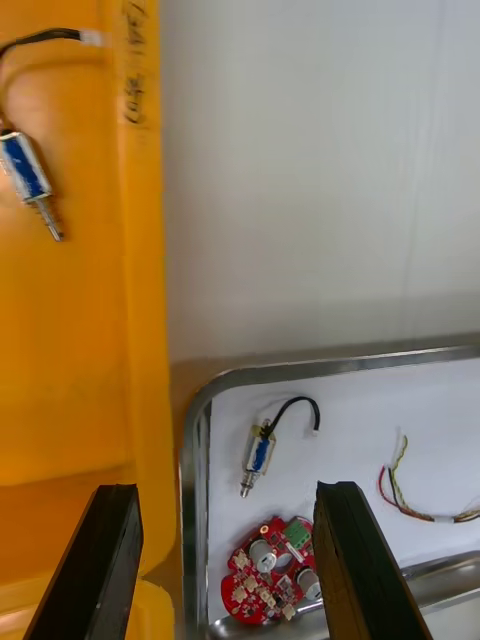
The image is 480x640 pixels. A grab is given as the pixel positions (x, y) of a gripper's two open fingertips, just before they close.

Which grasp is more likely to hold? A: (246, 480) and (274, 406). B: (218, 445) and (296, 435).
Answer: B

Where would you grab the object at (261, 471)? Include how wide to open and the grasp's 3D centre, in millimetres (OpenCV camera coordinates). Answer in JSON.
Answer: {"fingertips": [[226, 447], [290, 444]], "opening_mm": 49, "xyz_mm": [20, 95, 275]}

